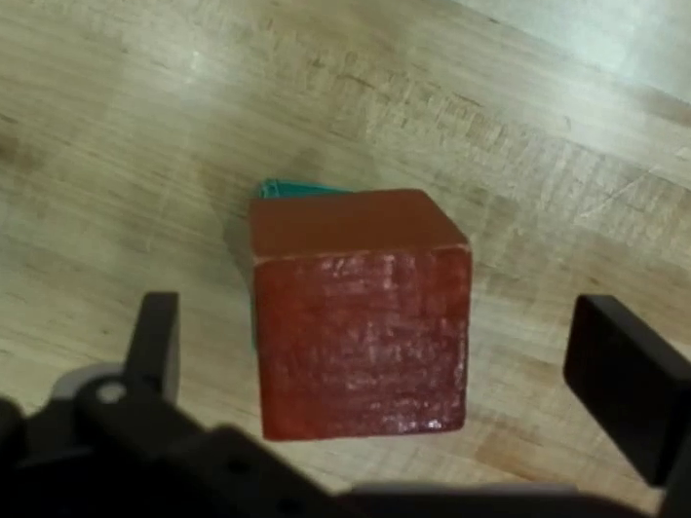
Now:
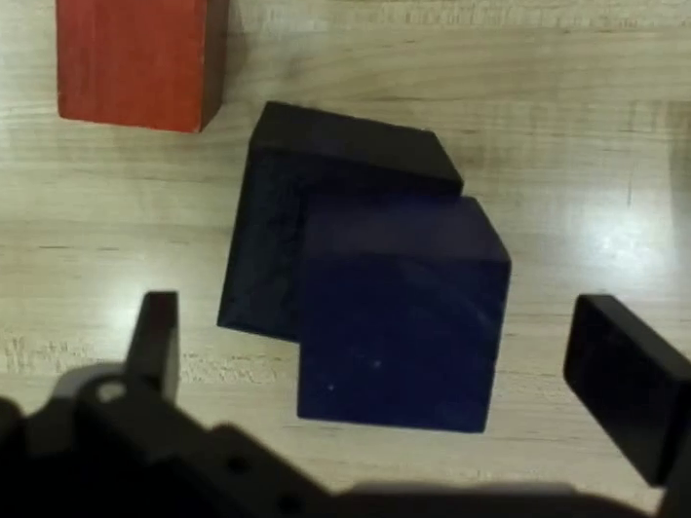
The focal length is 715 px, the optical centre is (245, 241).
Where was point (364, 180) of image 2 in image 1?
out of view
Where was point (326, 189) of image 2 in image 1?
out of view
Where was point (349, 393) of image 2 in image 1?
moved
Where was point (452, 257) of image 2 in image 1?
out of view
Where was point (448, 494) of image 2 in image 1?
on the gripper
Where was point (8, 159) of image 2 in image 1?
out of view
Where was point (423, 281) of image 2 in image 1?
out of view
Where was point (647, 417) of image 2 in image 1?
on the gripper
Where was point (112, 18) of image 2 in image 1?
out of view
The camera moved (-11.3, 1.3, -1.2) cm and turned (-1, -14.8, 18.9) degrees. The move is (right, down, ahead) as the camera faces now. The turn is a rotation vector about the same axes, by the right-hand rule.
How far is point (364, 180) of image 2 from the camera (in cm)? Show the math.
In image 1: out of view, so can't triangulate
Depth: about 21.6 cm
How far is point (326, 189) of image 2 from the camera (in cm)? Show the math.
In image 1: out of view, so can't triangulate
Depth: about 21.8 cm
